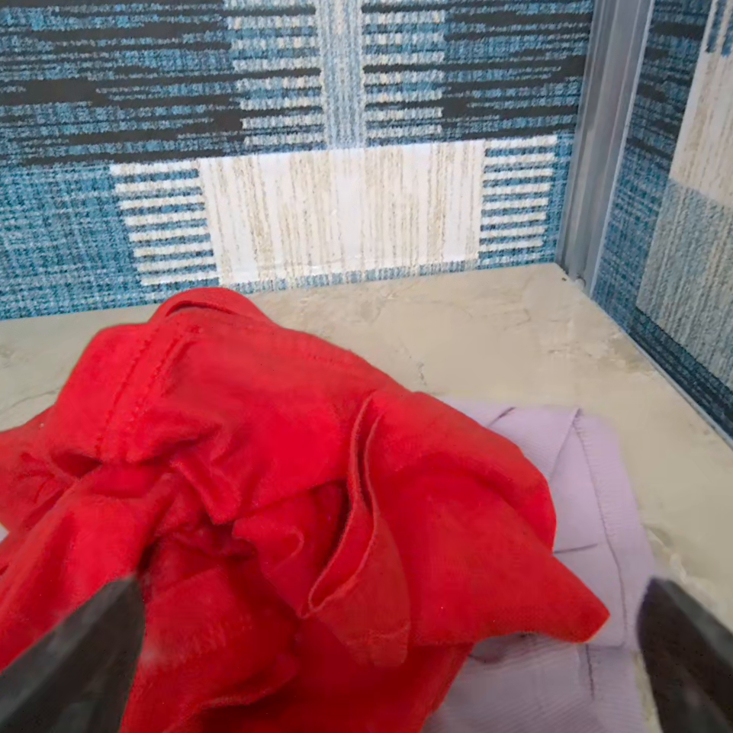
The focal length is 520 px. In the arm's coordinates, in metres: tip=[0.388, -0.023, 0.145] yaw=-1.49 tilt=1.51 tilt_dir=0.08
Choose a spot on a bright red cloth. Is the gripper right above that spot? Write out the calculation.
Bright red cloth: at (261, 468)
Where the gripper would land: below the picture
Error right in the picture ≈ -0.039 m
Error up in the picture ≈ 0.062 m
Picture right, in the arm's axes = (cos(yaw), sin(yaw)) = (cos(-1.49), sin(-1.49)) = (0.081, -0.997)
Picture up, in the arm's axes = (-sin(yaw), cos(yaw)) = (0.997, 0.081)
Move = error right × picture right + error up × picture up = -0.039 × (0.081, -0.997) + 0.062 × (0.997, 0.081) = (0.059, 0.044) m
Goal = tip + move = (0.388, -0.023) + (0.059, 0.044) = (0.447, 0.021) m
Length of the move = √(0.059² + 0.044²) = 0.074 m
Lined up (within 0.02 m)? 0.074 ≥ 0.02, so no
